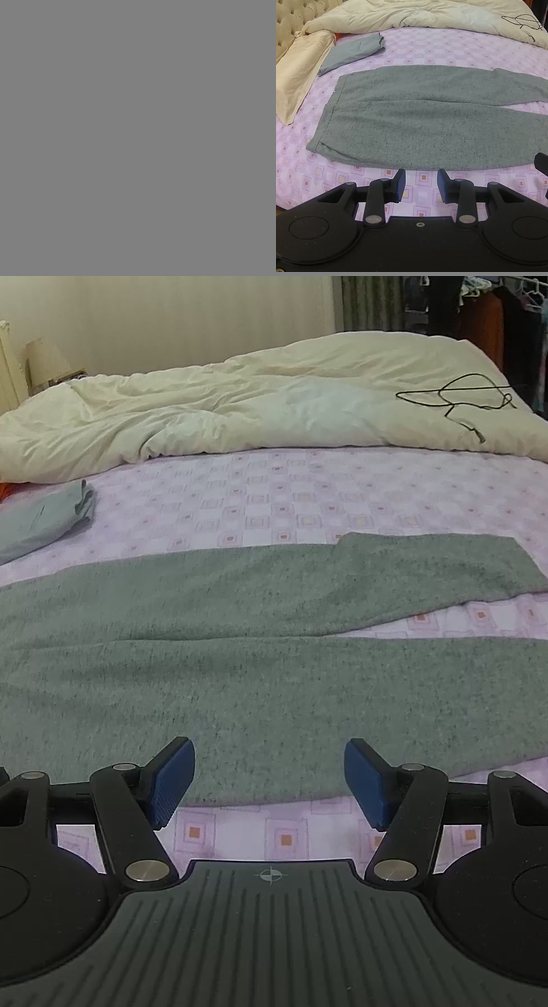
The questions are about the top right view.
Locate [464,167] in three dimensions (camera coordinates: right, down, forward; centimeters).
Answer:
(11.0, 6.7, 31.6)

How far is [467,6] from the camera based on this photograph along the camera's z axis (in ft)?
2.280

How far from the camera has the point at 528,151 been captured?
31.4 centimetres

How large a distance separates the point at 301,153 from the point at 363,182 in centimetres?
22.8

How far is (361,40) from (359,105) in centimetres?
43.3

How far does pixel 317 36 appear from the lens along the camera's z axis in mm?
624

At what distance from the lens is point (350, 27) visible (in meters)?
0.668

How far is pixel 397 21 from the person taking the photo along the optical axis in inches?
27.11

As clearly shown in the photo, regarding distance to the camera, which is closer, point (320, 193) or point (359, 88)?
point (320, 193)

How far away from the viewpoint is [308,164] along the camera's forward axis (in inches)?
14.14

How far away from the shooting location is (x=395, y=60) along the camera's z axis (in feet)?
1.776

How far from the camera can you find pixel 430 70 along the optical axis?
0.485 metres

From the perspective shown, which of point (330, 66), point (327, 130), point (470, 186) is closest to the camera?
point (470, 186)

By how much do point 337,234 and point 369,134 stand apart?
0.336 m

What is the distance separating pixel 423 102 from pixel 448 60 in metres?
0.242

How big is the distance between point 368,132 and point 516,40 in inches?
34.84

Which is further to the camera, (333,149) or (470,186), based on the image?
(333,149)

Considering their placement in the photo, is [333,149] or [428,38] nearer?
[333,149]

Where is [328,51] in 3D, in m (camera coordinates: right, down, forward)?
(-0.436, -0.434, 0.657)

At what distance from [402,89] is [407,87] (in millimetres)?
16

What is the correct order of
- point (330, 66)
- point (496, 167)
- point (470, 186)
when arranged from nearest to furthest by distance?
point (470, 186)
point (496, 167)
point (330, 66)

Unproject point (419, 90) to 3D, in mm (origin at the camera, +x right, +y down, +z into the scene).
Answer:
(20, -127, 438)

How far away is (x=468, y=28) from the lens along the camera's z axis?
64.4cm
